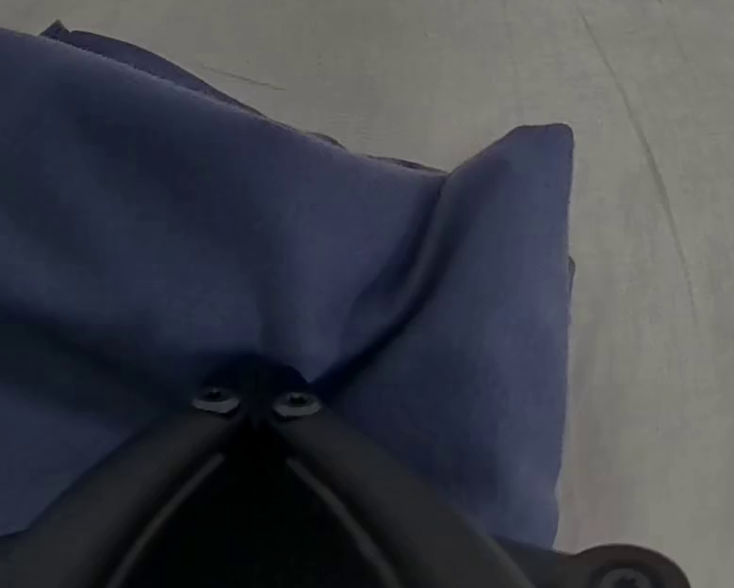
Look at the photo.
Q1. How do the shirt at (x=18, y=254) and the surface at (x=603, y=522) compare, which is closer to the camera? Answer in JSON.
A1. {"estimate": "shirt at (x=18, y=254)"}

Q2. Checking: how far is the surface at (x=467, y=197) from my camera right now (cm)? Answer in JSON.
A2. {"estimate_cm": 12.7}

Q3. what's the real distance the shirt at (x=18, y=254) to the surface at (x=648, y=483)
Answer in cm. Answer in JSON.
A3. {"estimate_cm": 17.3}

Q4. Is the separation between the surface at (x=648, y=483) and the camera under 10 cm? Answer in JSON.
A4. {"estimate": false}

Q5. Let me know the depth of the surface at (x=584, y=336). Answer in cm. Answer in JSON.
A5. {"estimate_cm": 14.6}

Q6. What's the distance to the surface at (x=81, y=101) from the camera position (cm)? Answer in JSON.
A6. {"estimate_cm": 11.1}

